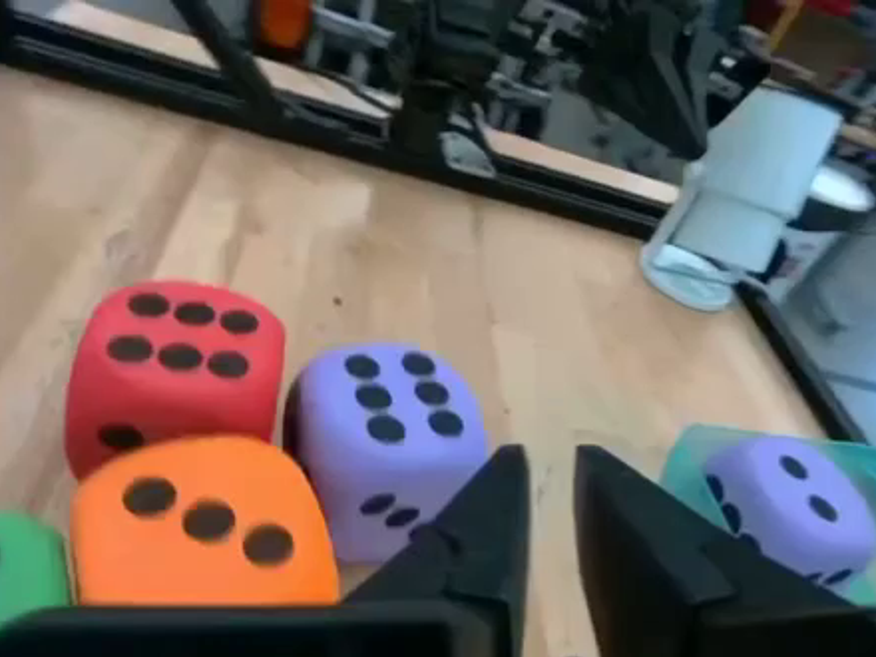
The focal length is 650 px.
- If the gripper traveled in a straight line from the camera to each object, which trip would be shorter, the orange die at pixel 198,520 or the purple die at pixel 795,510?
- the orange die
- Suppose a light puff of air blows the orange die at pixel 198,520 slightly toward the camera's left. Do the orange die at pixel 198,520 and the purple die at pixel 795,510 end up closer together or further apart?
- further apart
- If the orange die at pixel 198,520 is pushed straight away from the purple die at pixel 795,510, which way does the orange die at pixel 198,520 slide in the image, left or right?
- left
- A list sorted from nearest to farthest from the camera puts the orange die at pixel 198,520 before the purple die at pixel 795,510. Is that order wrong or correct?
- correct
